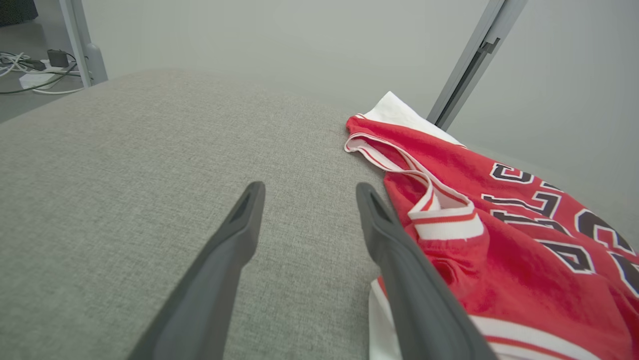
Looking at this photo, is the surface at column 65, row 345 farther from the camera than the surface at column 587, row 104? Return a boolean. false
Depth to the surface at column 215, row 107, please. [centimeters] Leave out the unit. 29.1
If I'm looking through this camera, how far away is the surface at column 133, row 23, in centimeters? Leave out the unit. 63.5
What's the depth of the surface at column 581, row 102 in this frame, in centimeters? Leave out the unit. 57.5
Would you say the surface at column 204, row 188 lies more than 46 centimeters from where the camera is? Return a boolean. false
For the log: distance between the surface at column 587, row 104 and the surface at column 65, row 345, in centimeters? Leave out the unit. 94.5
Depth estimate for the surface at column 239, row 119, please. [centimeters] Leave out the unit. 27.6
